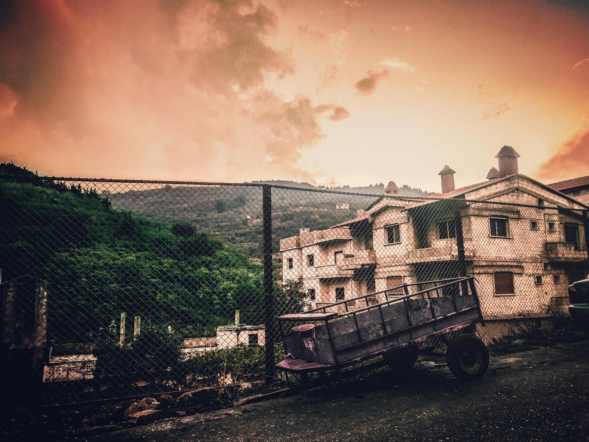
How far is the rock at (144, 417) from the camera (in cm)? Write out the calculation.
Edge pixels: (128, 420), (160, 412)
Real size ≈ 38.0 cm
Size in pixels = sqrt((160 - 128)^2 + (420 - 412)^2) = 33 px
Focal length ≈ 350 px
Depth = focal length * real size / size in pixels = 350 * 38.0 / 33 = 403.0 cm
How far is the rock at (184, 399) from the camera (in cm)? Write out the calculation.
Edge pixels: (176, 400), (192, 400)
Real size ≈ 20.3 cm
Size in pixels = 192 - 176 = 16 px
Depth = focal length * real size / size in pixels = 350 * 20.3 / 16 = 444.1 cm
